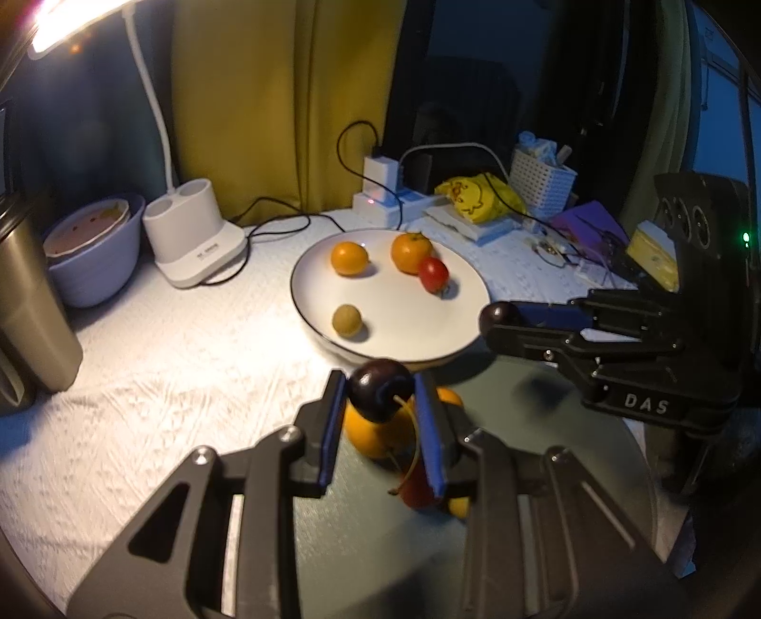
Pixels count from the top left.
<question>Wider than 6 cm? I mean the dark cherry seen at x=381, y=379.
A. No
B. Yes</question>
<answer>A.</answer>
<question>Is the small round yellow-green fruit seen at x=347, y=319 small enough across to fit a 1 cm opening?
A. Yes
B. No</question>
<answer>B.</answer>
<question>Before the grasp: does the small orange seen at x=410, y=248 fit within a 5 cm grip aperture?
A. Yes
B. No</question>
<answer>A.</answer>
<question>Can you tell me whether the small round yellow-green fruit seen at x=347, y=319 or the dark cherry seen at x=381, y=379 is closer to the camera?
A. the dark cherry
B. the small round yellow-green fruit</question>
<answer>A.</answer>
